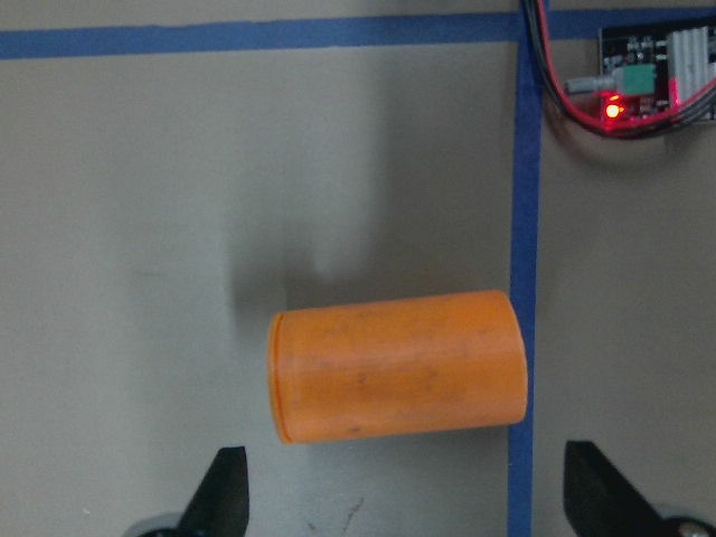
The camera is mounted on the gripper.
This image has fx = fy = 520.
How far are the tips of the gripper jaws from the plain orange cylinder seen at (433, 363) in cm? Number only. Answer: 3.1
